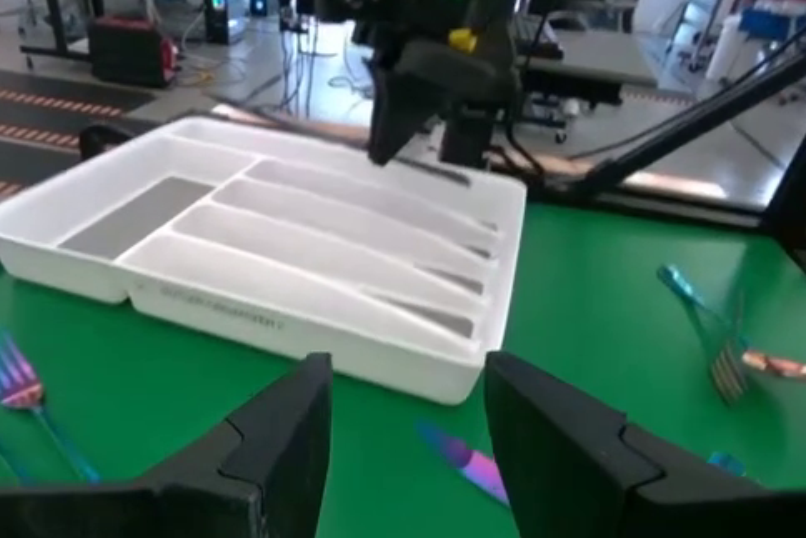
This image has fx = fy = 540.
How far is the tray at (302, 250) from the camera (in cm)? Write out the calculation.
True size ≈ 40.3 cm
Opposite edges: (45, 183), (509, 298)
Size in pixels = √((509 − 45)² + (298 − 183)²) = 478 px
Depth = focal length × true size ÷ size in pixels = 540 × 40.3 ÷ 478 = 45.5 cm
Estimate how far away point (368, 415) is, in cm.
35.2
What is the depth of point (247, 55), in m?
4.73
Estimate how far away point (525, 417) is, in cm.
8.5
